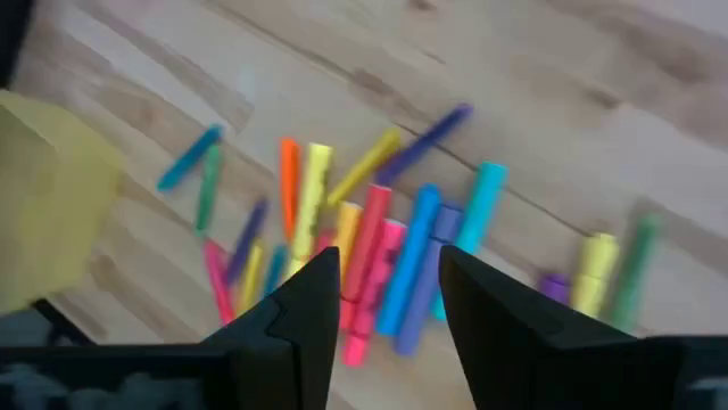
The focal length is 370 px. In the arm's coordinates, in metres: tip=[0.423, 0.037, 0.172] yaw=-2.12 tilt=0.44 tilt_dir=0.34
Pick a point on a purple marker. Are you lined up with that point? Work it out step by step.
Purple marker: pixel (446, 228)
Spot straight below the gripper: (457, 209)
Offset right in the picture ≈ -0.007 m
Offset up in the picture ≈ -0.014 m
Picture right, in the arm's axes = (cos(yaw), sin(yaw)) = (cos(-2.12), sin(-2.12)) = (-0.522, -0.853)
Picture up, in the arm's axes = (-sin(yaw), cos(yaw)) = (0.853, -0.522)
Move = offset right × picture right + offset up × picture up = -0.007 × (-0.522, -0.853) + (-0.014) × (0.853, -0.522) = (-0.008, 0.013) m
Goal = tip + move = (0.423, 0.037) + (-0.008, 0.013) = (0.415, 0.050) m
Length of the move = √((-0.008)² + 0.013²) = 0.015 m
Lined up (within 0.02 m)? 0.015 < 0.02, so yes
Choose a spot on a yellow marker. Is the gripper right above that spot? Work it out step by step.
Yellow marker: pixel (385, 147)
Spot straight below the gripper: (457, 209)
Offset right in the picture ≈ -0.056 m
Offset up in the picture ≈ 0.045 m
Picture right, in the arm's axes = (cos(yaw), sin(yaw)) = (cos(-2.12), sin(-2.12)) = (-0.522, -0.853)
Picture up, in the arm's axes = (-sin(yaw), cos(yaw)) = (0.853, -0.522)
Move = offset right × picture right + offset up × picture up = -0.056 × (-0.522, -0.853) + 0.045 × (0.853, -0.522) = (0.068, 0.024) m
Goal = tip + move = (0.423, 0.037) + (0.068, 0.024) = (0.491, 0.061) m
Length of the move = √(0.068² + 0.024²) = 0.072 m
Lined up (within 0.02 m)? 0.072 ≥ 0.02, so no
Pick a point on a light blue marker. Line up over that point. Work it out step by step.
Light blue marker: pixel (494, 172)
Spot straight below the gripper: (457, 209)
Offset right in the picture ≈ 0.024 m
Offset up in the picture ≈ 0.026 m
Picture right, in the arm's axes = (cos(yaw), sin(yaw)) = (cos(-2.12), sin(-2.12)) = (-0.522, -0.853)
Picture up, in the arm's axes = (-sin(yaw), cos(yaw)) = (0.853, -0.522)
Move = offset right × picture right + offset up × picture up = 0.024 × (-0.522, -0.853) + 0.026 × (0.853, -0.522) = (0.010, -0.034) m
Goal = tip + move = (0.423, 0.037) + (0.010, -0.034) = (0.433, 0.003) m
Length of the move = √(0.010² + (-0.034)²) = 0.035 m
Lined up before moving (within 0.02 m)? 0.035 ≥ 0.02, so no
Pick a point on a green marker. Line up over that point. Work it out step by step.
Green marker: pixel (208, 188)
Spot straight below the gripper: (457, 209)
Offset right in the picture ≈ -0.219 m
Offset up in the picture ≈ 0.010 m
Picture right, in the arm's axes = (cos(yaw), sin(yaw)) = (cos(-2.12), sin(-2.12)) = (-0.522, -0.853)
Picture up, in the arm's axes = (-sin(yaw), cos(yaw)) = (0.853, -0.522)
Move = offset right × picture right + offset up × picture up = -0.219 × (-0.522, -0.853) + 0.010 × (0.853, -0.522) = (0.123, 0.182) m
Goal = tip + move = (0.423, 0.037) + (0.123, 0.182) = (0.546, 0.219) m
Length of the move = √(0.123² + 0.182²) = 0.220 m
Lined up before moving (within 0.02 m)? 0.220 ≥ 0.02, so no
